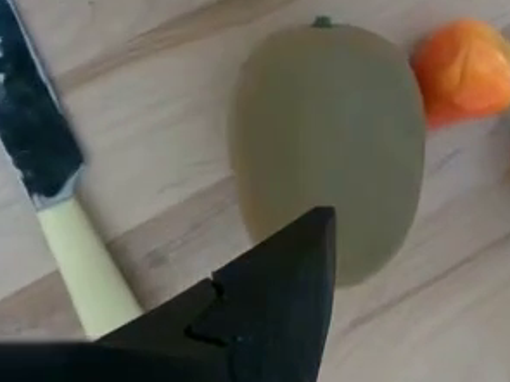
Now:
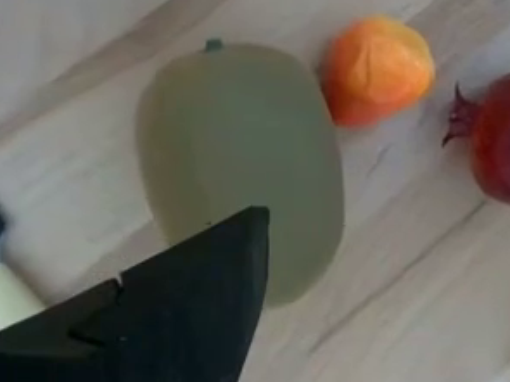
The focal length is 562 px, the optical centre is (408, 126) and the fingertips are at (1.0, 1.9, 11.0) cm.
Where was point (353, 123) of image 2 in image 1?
[435, 121]
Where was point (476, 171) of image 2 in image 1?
out of view
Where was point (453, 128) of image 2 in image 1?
out of view
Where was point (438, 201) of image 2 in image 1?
[492, 212]
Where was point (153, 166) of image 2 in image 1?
[240, 131]
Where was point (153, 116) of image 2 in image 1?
[255, 83]
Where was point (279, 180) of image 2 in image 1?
[357, 168]
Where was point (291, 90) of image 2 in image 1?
[387, 81]
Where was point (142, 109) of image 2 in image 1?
[242, 75]
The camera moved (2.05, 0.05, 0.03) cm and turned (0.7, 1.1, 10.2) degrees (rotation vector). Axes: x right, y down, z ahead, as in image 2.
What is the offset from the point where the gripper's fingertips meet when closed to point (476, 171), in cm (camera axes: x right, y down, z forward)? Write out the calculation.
In image 1: out of view, so can't triangulate
Depth by eye ≈ 17.9 cm
Right of the camera = (x - centre x) * depth / focal length = (476 - 408) * 17.9 / 562 = 2.2 cm
Down from the camera = (y - centre y) * depth / focal length = (171 - 126) * 17.9 / 562 = 1.4 cm
From the fingertips = (right, down, depth) - fingertips = (2.2, 1.4, 17.9) - (1.0, 1.9, 11.0) = (1.2, -0.5, 6.9) cm
Is that point where the fingertips would close? no
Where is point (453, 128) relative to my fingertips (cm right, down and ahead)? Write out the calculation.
In image 1: out of view, so can't triangulate
Depth by eye ≈ 18.9 cm
Right of the camera = (x - centre x) * depth / focal length = (453 - 408) * 18.9 / 562 = 1.5 cm
Down from the camera = (y - centre y) * depth / focal length = (128 - 126) * 18.9 / 562 = 0.1 cm
From the fingertips = (right, down, depth) - fingertips = (1.5, 0.1, 18.9) - (1.0, 1.9, 11.0) = (0.5, -1.8, 7.9) cm
Is that point where the fingertips would close? no
